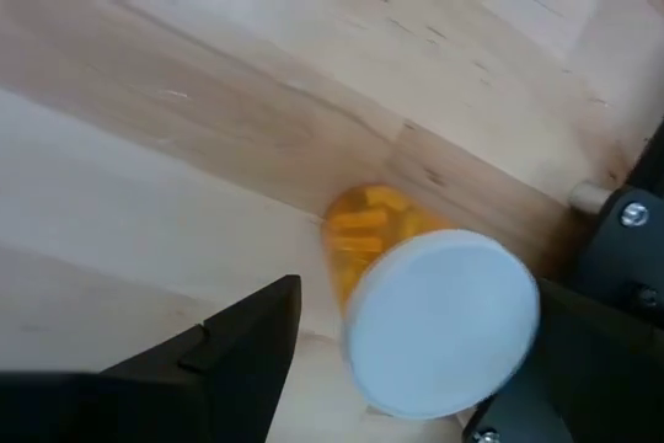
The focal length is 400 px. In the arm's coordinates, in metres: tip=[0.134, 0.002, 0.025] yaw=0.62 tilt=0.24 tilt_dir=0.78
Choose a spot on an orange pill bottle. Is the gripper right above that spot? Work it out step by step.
Orange pill bottle: pixel (373, 228)
Going straight down, the gripper lands at: (412, 292)
Gap right in the picture ≈ -0.005 m
Gap up in the picture ≈ 0.011 m
Picture right, in the arm's axes = (cos(yaw), sin(yaw)) = (cos(0.62), sin(0.62)) = (0.814, 0.581)
Picture up, in the arm's axes = (-sin(yaw), cos(yaw)) = (-0.581, 0.814)
Move = gap right * picture right + gap up * picture up = -0.005 * (0.814, 0.581) + 0.011 * (-0.581, 0.814) = (-0.010, 0.006) m
Goal = tip + move = (0.134, 0.002) + (-0.010, 0.006) = (0.124, 0.008) m
Distance to move = sqrt((-0.010)^2 + 0.006^2) = 0.012 m
Lined up (within 0.02 m)? 0.012 < 0.02, so yes
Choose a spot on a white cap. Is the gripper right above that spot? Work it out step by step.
White cap: pixel (442, 321)
Going straight down, the gripper lands at: (412, 292)
Gap right in the picture ≈ 0.000 m
Gap up in the picture ≈ 0.005 m, ignoring height (the point only appears below the landing spot because of the viewpoint)
Picture right, in the arm's axes = (cos(yaw), sin(yaw)) = (cos(0.62), sin(0.62)) = (0.814, 0.581)
Picture up, in the arm's axes = (-sin(yaw), cos(yaw)) = (-0.581, 0.814)
Move = gap right * picture right + gap up * picture up = 0.000 * (0.814, 0.581) + 0.005 * (-0.581, 0.814) = (-0.003, 0.004) m
Goal = tip + move = (0.134, 0.002) + (-0.003, 0.004) = (0.131, 0.006) m
Distance to move = sqrt((-0.003)^2 + 0.004^2) = 0.005 m
Lined up (within 0.02 m)? 0.005 < 0.02, so yes
